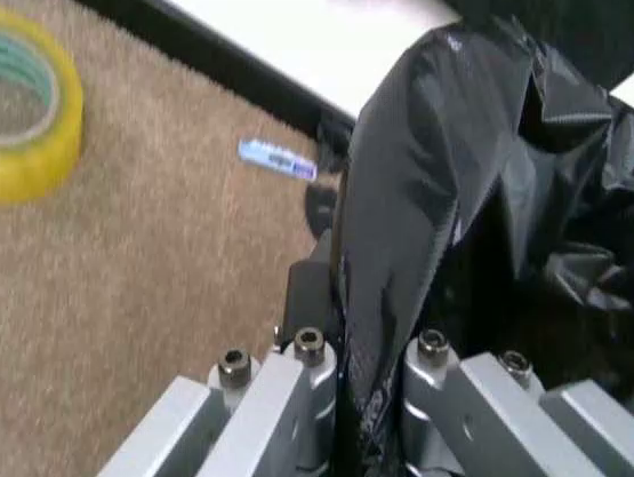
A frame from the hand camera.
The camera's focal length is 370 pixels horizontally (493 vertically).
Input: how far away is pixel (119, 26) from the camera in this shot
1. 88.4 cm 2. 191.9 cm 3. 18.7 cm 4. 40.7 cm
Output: 4
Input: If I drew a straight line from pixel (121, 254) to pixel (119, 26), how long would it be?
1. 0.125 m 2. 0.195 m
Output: 2
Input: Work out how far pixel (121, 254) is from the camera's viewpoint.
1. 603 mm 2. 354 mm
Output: 2
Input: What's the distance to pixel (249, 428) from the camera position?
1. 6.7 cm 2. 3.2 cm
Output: 1
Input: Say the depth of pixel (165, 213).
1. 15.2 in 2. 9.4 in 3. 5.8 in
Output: 1
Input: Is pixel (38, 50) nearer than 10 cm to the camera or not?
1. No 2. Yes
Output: 1
